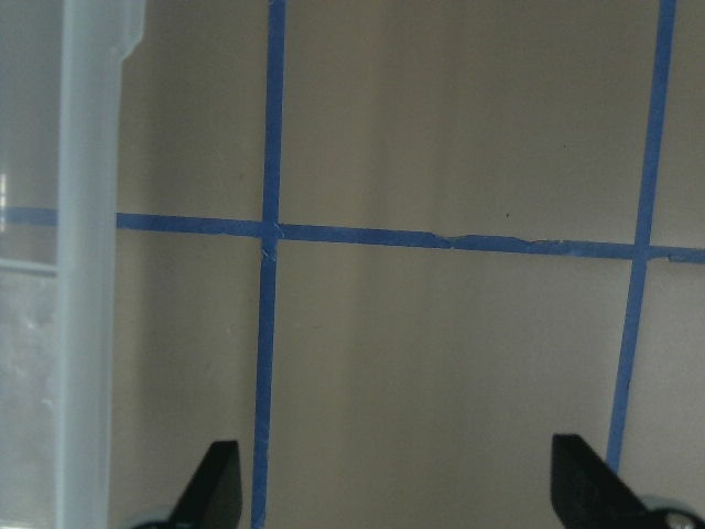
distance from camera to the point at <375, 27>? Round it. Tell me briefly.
Around 31 centimeters.
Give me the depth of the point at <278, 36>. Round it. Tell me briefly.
Approximately 31 centimeters.
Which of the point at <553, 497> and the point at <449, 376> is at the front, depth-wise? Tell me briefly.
The point at <553, 497>, by the look of it.
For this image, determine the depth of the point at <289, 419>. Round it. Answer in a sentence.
It's about 34 centimeters away.
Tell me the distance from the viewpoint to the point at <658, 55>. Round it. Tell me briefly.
31 centimeters.
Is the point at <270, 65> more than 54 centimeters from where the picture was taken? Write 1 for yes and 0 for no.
0
